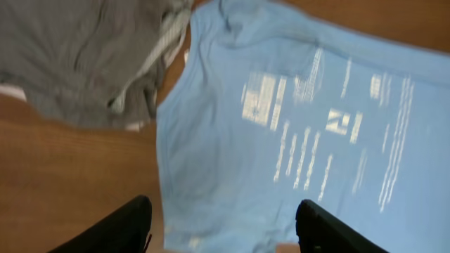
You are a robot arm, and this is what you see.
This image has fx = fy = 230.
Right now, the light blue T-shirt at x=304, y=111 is 37.7 cm from the gripper tips.
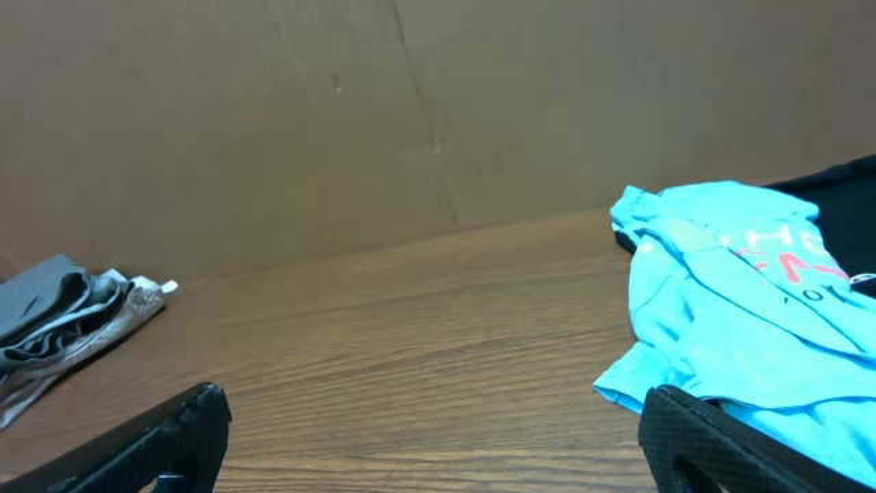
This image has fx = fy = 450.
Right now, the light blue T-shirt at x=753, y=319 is 28.9 cm from the gripper tips.
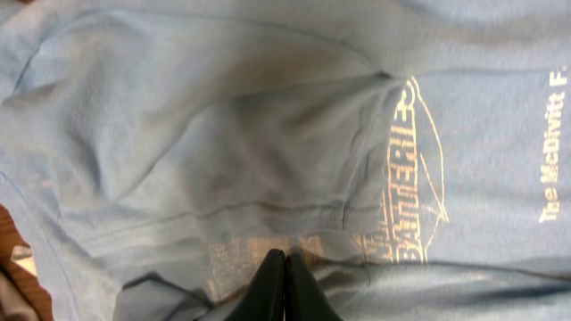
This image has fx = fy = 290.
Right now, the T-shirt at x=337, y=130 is 7.3 cm from the gripper tips.
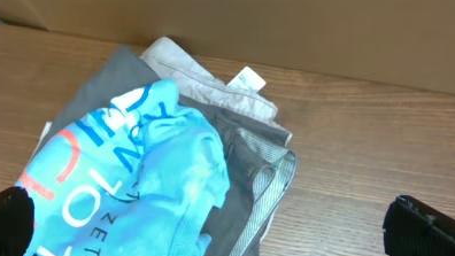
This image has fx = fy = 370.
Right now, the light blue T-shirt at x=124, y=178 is 28.7 cm from the gripper tips.
